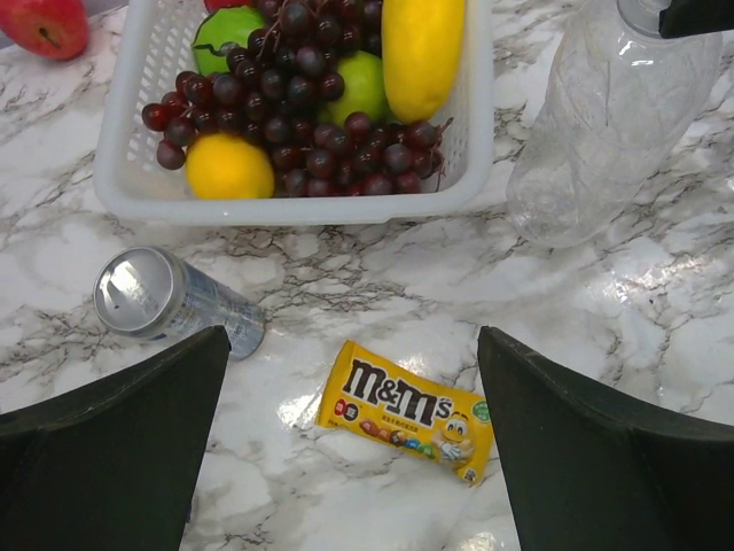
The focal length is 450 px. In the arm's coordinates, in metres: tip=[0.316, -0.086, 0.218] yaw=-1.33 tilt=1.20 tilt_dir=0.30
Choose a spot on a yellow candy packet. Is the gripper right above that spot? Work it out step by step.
Yellow candy packet: pixel (439, 424)
Where the gripper would land: (398, 386)
Error right in the picture ≈ 0.029 m
Error up in the picture ≈ -0.026 m
Picture right, in the arm's axes = (cos(yaw), sin(yaw)) = (cos(-1.33), sin(-1.33)) = (0.238, -0.971)
Picture up, in the arm's axes = (-sin(yaw), cos(yaw)) = (0.971, 0.238)
Move = error right × picture right + error up × picture up = 0.029 × (0.238, -0.971) + (-0.026) × (0.971, 0.238) = (-0.018, -0.034) m
New position = tip + move = (0.316, -0.086) + (-0.018, -0.034) = (0.298, -0.120) m
Length of the move = √((-0.018)² + (-0.034)²) = 0.038 m
Lined up (within 0.02 m)? 0.038 ≥ 0.02, so no
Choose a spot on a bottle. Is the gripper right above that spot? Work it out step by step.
Bottle: pixel (627, 88)
Where the gripper would land: (398, 386)
Error right in the picture ≈ 0.107 m
Error up in the picture ≈ 0.096 m
Picture right, in the arm's axes = (cos(yaw), sin(yaw)) = (cos(-1.33), sin(-1.33)) = (0.238, -0.971)
Picture up, in the arm's axes = (-sin(yaw), cos(yaw)) = (0.971, 0.238)
Move = error right × picture right + error up × picture up = 0.107 × (0.238, -0.971) + 0.096 × (0.971, 0.238) = (0.119, -0.081) m
New position = tip + move = (0.316, -0.086) + (0.119, -0.081) = (0.435, -0.167) m
Length of the move = √(0.119² + (-0.081)²) = 0.144 m
Lined up (within 0.02 m)? 0.144 ≥ 0.02, so no
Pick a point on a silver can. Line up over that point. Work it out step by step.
Silver can: pixel (151, 295)
Where the gripper would land: (398, 386)
Error right in the picture ≈ -0.119 m
Error up in the picture ≈ 0.037 m
Picture right, in the arm's axes = (cos(yaw), sin(yaw)) = (cos(-1.33), sin(-1.33)) = (0.238, -0.971)
Picture up, in the arm's axes = (-sin(yaw), cos(yaw)) = (0.971, 0.238)
Move = error right × picture right + error up × picture up = -0.119 × (0.238, -0.971) + 0.037 × (0.971, 0.238) = (0.008, 0.124) m
New position = tip + move = (0.316, -0.086) + (0.008, 0.124) = (0.324, 0.038) m
Length of the move = √(0.008² + 0.124²) = 0.124 m
Lined up to begin with (within 0.02 m)? 0.124 ≥ 0.02, so no
